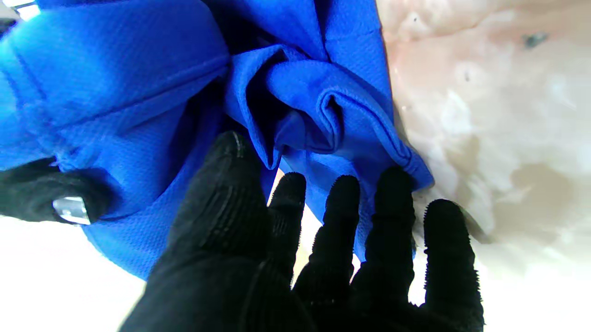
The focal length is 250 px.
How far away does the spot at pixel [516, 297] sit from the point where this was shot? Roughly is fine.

12 cm

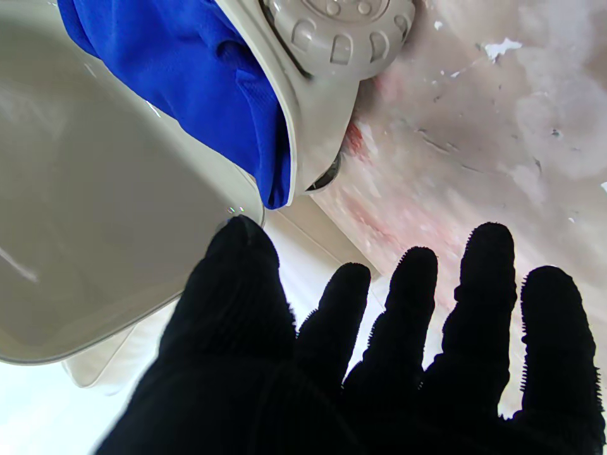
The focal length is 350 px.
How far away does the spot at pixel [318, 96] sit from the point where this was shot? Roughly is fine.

15 cm

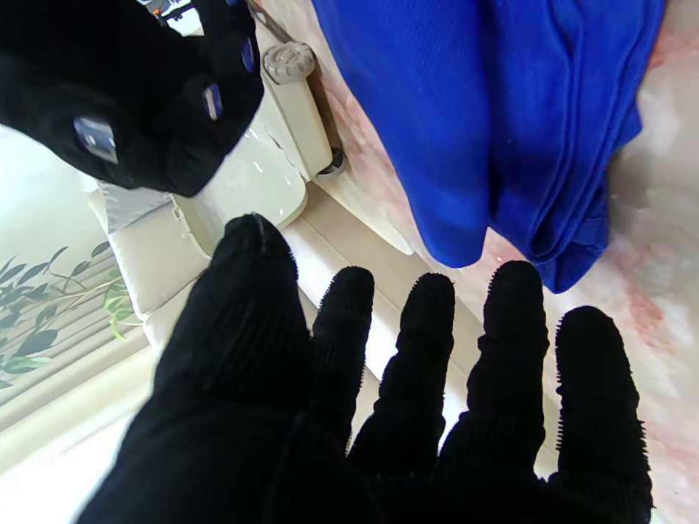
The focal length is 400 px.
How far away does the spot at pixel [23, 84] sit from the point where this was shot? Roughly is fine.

15 cm

